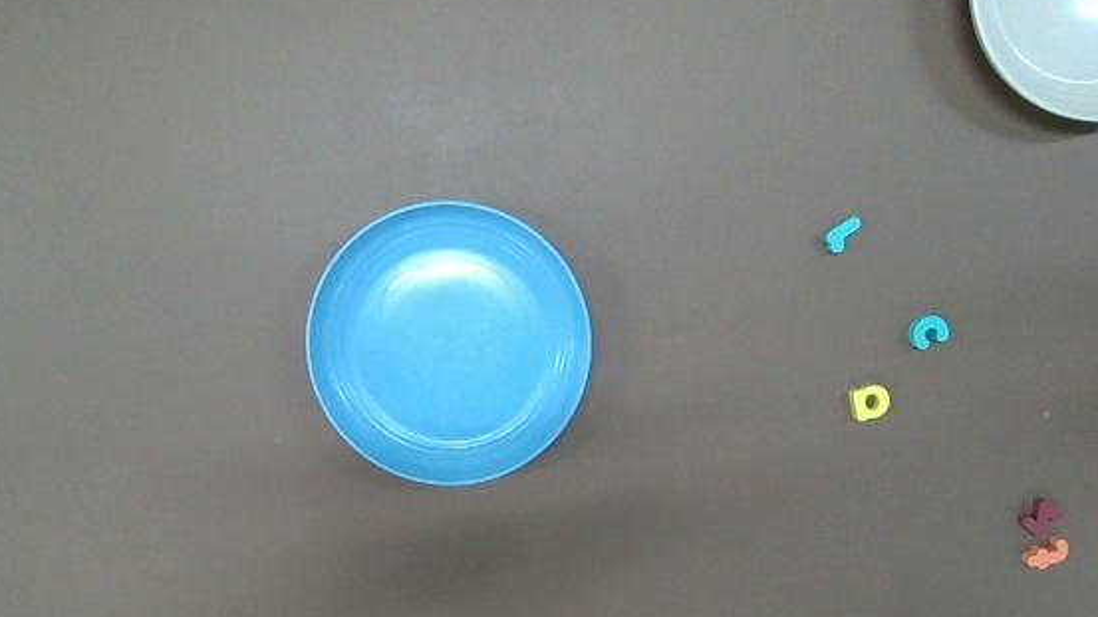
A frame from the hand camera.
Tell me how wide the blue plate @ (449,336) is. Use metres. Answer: roughly 0.196 metres
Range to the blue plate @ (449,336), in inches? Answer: Close to 21.5 inches.
